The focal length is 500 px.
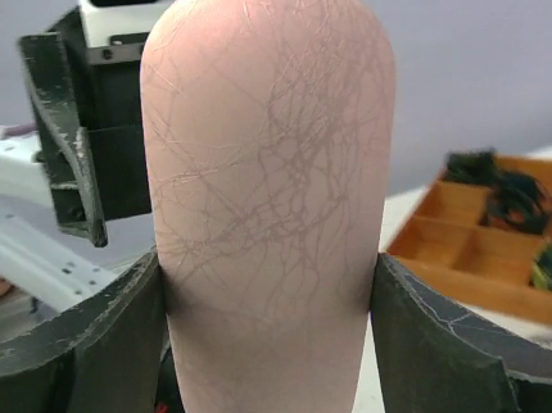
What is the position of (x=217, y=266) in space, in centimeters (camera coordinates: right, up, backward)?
(-1.4, -1.5, -12.2)

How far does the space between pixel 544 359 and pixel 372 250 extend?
0.063 metres

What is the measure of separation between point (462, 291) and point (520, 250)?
3.68 inches

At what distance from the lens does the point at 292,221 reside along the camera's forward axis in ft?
0.383

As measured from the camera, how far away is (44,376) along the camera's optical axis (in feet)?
0.205

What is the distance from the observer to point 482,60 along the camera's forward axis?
780mm

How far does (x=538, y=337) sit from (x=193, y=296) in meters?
0.481

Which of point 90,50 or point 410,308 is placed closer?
point 410,308

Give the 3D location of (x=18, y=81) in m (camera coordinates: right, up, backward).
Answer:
(-0.353, 0.172, -0.683)

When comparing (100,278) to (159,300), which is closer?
(159,300)

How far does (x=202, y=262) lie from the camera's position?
4.85 inches

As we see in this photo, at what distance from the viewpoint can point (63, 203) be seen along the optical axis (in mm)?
255

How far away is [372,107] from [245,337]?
0.219 feet

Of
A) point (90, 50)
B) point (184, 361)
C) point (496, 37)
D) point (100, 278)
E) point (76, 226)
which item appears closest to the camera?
point (184, 361)

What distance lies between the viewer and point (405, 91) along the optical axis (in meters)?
0.791

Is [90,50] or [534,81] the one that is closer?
[90,50]

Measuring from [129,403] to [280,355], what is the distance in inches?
1.83

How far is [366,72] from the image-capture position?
105 millimetres

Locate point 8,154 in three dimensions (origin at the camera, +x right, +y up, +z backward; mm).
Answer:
(-219, 43, -409)

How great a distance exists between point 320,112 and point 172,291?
0.206 feet

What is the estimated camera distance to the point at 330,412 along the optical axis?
14.8 centimetres

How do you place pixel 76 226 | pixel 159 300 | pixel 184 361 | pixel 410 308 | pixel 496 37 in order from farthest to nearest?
pixel 496 37, pixel 76 226, pixel 184 361, pixel 159 300, pixel 410 308

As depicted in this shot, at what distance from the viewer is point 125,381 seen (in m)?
0.094
